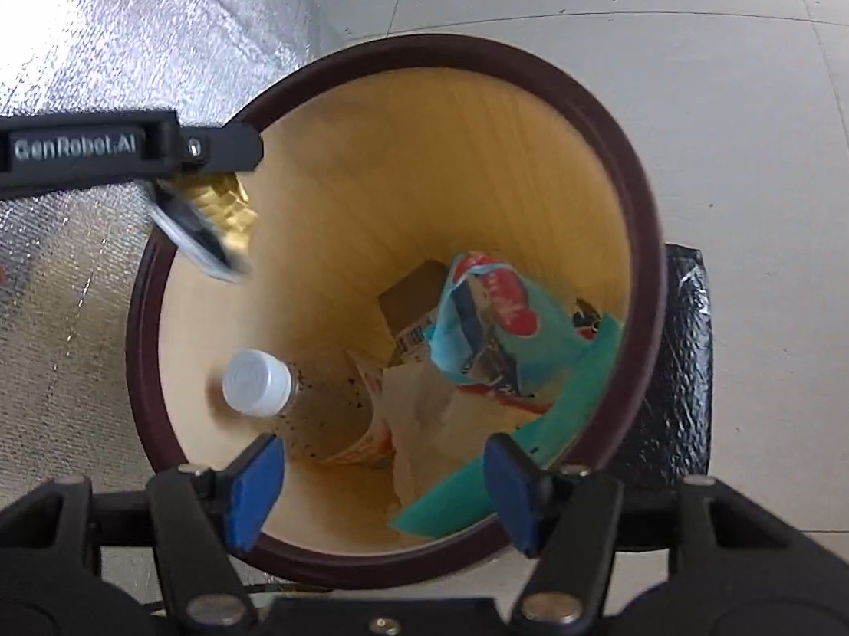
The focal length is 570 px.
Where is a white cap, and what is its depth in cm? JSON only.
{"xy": [259, 386], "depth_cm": 26.6}
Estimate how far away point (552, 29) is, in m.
0.854
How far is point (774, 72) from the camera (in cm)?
67.3
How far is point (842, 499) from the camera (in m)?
0.481
